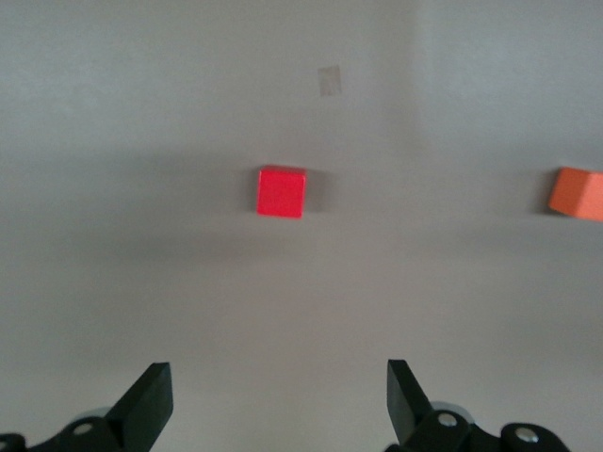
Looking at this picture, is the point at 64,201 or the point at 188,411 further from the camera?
the point at 188,411

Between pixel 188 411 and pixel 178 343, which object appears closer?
pixel 178 343

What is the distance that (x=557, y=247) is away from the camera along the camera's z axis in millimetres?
447

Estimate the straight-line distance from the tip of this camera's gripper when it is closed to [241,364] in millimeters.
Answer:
371

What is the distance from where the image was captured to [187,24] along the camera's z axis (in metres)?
0.379

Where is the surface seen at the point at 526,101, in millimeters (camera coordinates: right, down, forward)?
(243, -142, 397)

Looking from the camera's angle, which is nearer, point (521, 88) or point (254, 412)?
point (521, 88)

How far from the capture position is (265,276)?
46.5 cm

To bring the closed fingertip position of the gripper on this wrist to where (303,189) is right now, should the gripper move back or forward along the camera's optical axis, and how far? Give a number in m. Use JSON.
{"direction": "forward", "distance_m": 0.228}

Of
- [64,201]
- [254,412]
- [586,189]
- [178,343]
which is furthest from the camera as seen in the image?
[254,412]

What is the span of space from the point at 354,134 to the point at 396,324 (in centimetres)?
25.2

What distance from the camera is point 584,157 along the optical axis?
41.5cm

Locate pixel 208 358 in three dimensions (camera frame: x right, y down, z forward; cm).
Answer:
(-13.2, 17.7, 50.3)

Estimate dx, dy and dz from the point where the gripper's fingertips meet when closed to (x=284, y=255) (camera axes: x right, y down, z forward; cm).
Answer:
(-1.5, -3.1, 29.2)

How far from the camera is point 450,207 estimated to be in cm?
43.4

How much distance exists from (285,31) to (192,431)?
1.822ft

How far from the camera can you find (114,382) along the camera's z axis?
51.7 centimetres

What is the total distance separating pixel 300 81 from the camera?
1.293ft

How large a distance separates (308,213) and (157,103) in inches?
8.26

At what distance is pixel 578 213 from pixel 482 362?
0.233 meters

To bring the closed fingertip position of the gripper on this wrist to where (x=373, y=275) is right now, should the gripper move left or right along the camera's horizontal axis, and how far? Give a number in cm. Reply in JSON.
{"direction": "right", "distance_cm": 9.8}

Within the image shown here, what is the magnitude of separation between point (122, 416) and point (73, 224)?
0.409m

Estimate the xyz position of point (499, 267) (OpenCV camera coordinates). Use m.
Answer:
(0.246, 0.047, 0.457)

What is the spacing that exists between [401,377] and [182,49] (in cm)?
39.0

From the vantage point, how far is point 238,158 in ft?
1.380

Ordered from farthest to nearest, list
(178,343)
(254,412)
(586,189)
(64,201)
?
(254,412)
(178,343)
(64,201)
(586,189)

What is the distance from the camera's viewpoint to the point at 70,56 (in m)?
0.390
